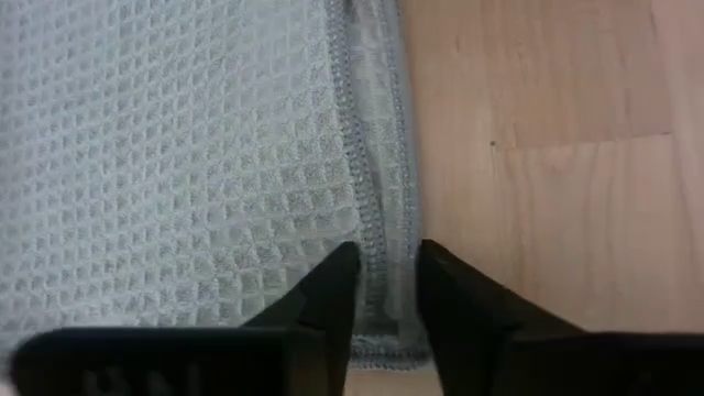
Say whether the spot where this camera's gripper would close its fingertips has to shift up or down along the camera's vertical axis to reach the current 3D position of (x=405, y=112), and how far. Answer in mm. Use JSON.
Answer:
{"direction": "up", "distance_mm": 44}

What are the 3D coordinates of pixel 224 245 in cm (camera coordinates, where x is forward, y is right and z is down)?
(10.9, -4.0, 1.4)

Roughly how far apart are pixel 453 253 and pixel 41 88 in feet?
0.545

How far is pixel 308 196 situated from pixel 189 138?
48mm

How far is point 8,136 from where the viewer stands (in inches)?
5.52

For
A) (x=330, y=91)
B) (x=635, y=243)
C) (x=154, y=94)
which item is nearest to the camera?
(x=635, y=243)

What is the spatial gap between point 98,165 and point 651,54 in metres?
0.171

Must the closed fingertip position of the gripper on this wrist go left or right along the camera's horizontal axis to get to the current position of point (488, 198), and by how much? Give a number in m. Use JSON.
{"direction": "right", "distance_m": 0.025}

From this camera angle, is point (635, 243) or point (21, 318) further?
point (21, 318)

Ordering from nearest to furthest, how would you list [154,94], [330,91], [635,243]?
[635,243] → [330,91] → [154,94]

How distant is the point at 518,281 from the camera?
0.294 ft

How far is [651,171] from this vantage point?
82 millimetres

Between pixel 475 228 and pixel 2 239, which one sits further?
pixel 2 239

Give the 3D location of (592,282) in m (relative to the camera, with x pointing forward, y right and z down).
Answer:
(0.085, 0.057, 0.019)

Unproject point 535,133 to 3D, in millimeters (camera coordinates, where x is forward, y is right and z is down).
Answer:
(91, 46, -17)

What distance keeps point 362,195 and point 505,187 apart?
0.123 ft

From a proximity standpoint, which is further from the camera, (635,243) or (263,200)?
(263,200)

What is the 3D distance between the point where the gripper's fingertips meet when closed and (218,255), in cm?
5.2

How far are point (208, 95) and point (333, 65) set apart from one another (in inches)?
1.78

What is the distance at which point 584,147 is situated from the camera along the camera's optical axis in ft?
0.285

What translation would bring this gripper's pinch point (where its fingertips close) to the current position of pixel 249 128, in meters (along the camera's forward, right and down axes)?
(0.002, -0.043, -0.042)

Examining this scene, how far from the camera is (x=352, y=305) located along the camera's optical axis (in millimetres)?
88

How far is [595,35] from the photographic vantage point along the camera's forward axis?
8.8 cm

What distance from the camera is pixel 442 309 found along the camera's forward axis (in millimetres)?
83

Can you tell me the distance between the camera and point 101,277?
4.79 inches

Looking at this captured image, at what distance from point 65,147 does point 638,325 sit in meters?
0.189

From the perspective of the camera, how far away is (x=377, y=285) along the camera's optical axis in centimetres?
9.6
